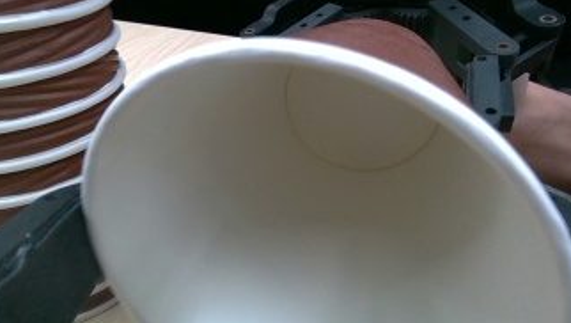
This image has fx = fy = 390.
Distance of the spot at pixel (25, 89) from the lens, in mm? Roughly 109 mm from the viewpoint.
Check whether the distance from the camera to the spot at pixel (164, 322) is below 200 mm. Yes.
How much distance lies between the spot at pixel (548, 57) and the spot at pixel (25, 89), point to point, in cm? ~17.8 cm
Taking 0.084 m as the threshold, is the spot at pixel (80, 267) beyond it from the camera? No.
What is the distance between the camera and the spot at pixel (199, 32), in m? Somewhere near 0.544 m.
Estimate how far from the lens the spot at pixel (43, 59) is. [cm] 10.9 cm, roughly.
